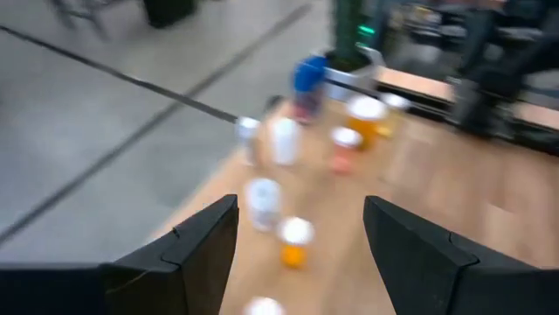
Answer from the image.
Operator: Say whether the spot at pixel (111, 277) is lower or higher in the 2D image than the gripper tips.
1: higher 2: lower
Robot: 2: lower
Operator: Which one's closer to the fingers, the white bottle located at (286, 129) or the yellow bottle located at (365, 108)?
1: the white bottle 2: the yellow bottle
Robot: 1: the white bottle
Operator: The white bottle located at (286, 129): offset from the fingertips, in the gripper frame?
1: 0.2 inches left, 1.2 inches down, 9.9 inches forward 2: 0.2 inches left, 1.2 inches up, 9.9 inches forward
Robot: 1: 0.2 inches left, 1.2 inches down, 9.9 inches forward
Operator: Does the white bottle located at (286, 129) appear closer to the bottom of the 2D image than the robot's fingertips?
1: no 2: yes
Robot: 1: no
